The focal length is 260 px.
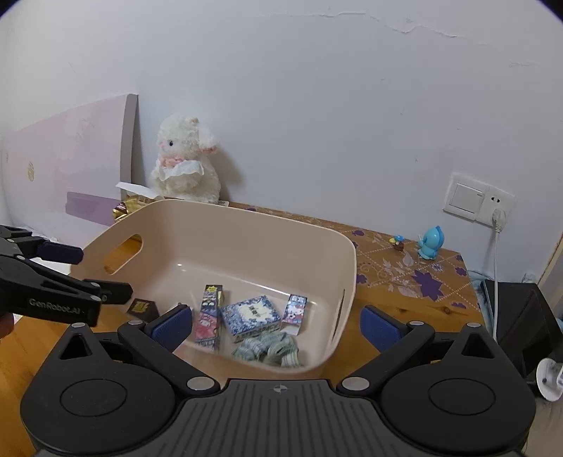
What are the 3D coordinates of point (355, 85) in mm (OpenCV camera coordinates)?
(144, -309, 419)

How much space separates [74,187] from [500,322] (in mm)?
1239

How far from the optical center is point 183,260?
413 mm

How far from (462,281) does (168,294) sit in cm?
52.8

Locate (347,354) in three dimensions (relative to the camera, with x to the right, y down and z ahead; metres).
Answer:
(0.083, 0.132, 0.300)

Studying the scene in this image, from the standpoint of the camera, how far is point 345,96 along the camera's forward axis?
0.438 meters

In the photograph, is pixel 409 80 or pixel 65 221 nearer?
pixel 409 80

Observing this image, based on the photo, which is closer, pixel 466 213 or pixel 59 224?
pixel 466 213

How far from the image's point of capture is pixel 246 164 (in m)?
0.579

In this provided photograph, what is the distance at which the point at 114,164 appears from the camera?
0.591 m

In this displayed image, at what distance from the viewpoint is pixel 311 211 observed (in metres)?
0.592

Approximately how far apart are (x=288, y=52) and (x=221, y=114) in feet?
0.671

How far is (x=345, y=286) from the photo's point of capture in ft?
0.889

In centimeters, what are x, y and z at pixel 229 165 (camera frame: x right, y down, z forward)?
(-11.8, -19.4, 59.3)

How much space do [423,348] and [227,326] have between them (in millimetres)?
269

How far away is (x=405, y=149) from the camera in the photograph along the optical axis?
45.2 cm

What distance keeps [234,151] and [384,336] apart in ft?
1.817

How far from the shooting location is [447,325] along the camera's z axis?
33.5 centimetres

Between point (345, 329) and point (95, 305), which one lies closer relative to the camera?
point (95, 305)

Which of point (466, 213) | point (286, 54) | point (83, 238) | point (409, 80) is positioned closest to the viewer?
point (409, 80)

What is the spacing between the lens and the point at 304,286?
0.362m

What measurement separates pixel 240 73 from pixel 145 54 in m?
0.301

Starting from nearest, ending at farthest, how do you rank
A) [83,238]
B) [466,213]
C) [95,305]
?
[95,305] < [466,213] < [83,238]
